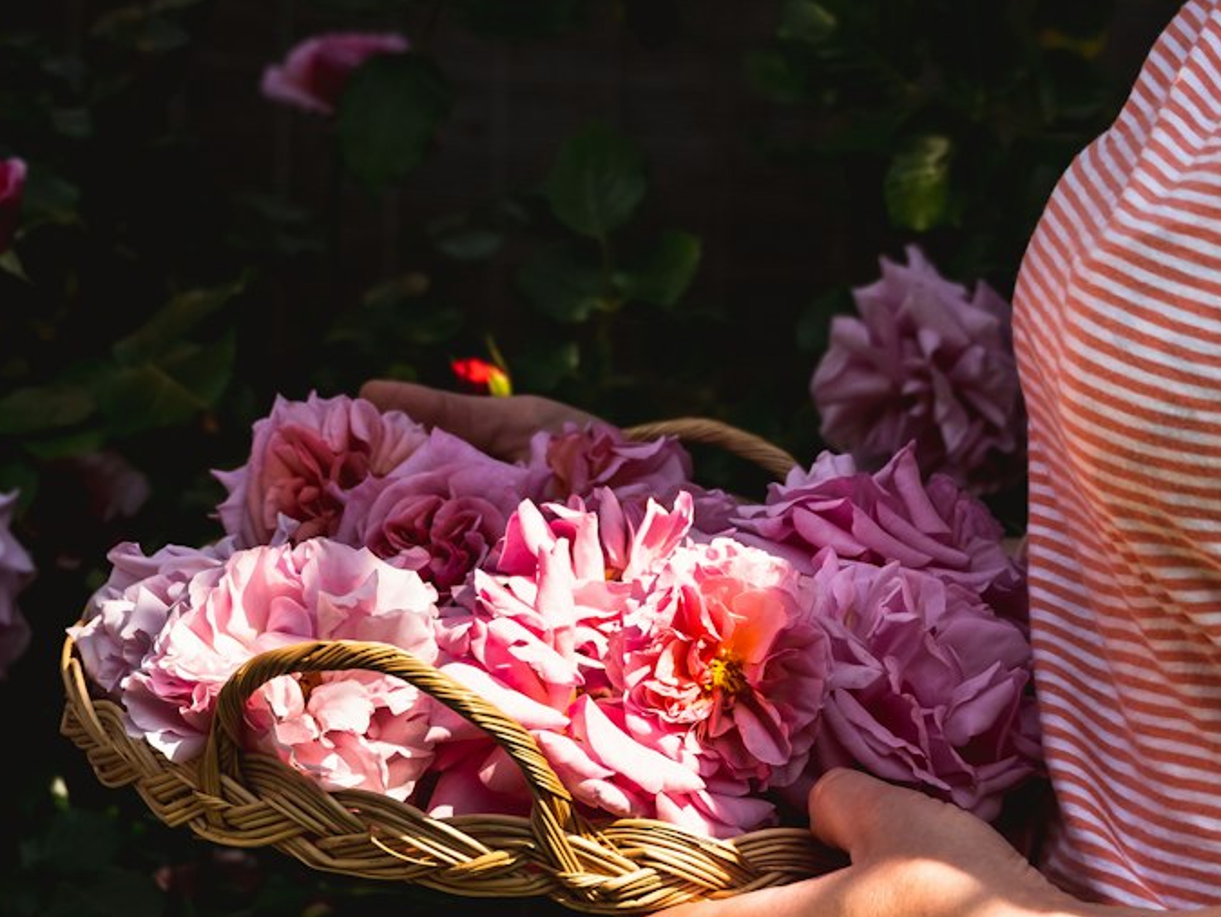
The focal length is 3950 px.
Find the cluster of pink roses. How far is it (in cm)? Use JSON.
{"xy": [586, 624], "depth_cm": 125.5}
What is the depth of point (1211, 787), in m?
1.21
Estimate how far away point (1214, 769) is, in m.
1.21
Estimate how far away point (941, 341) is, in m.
1.62
